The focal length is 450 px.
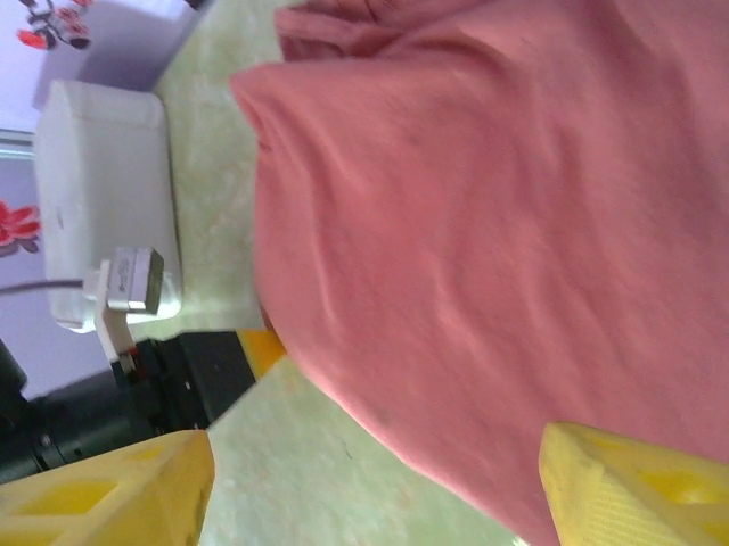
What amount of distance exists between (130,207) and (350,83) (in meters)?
0.331

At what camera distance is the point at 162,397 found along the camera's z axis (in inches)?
9.99

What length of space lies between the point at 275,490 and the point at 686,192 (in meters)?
0.356

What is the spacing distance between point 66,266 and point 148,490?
52.3cm

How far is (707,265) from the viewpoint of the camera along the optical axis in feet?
0.443

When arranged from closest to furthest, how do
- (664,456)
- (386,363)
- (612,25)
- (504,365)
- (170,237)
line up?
1. (664,456)
2. (612,25)
3. (504,365)
4. (386,363)
5. (170,237)

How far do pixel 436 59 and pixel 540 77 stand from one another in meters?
0.047

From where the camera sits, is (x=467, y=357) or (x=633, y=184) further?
(x=467, y=357)

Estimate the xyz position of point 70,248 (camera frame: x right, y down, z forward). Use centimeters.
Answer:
(-31.0, -2.6, 45.7)

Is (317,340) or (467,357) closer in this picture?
(467,357)

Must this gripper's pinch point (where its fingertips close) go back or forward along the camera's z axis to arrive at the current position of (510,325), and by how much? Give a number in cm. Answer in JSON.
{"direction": "forward", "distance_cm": 8.5}

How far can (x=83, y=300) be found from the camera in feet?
1.410

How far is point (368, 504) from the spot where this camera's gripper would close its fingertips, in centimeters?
21.6

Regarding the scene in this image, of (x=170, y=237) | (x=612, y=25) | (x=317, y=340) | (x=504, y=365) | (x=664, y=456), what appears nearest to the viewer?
(x=664, y=456)

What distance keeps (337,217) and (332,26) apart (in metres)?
0.103

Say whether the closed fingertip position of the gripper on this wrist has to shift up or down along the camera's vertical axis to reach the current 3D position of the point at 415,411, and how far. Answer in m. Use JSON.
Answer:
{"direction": "down", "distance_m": 0.028}

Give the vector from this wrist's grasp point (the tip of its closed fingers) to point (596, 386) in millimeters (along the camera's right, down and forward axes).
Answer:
(81, 4, 67)

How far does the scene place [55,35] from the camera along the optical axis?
44.9cm

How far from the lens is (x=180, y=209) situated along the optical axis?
1.531 ft

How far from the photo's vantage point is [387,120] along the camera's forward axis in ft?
0.667

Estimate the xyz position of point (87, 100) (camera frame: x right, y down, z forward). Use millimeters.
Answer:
(-272, -168, 425)

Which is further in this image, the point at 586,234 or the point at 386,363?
the point at 386,363

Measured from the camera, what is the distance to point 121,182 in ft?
1.443

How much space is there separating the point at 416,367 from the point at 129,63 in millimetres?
514

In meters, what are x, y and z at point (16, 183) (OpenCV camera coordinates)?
(-0.523, -0.134, 0.652)

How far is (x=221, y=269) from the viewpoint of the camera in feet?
1.334

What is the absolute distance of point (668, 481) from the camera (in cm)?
7.1
